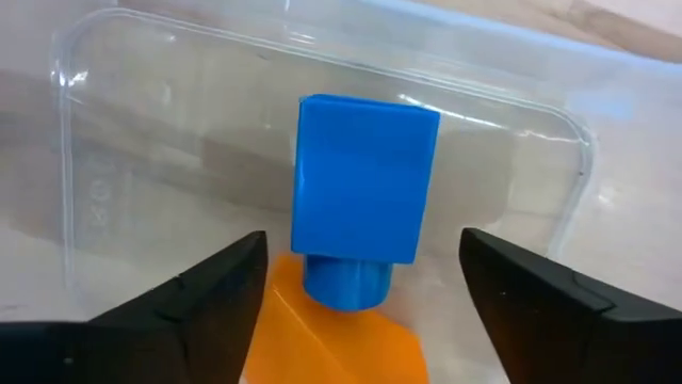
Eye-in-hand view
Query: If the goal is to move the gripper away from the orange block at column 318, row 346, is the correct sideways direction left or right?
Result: Right
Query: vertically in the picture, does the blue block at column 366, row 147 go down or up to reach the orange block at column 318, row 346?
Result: Down
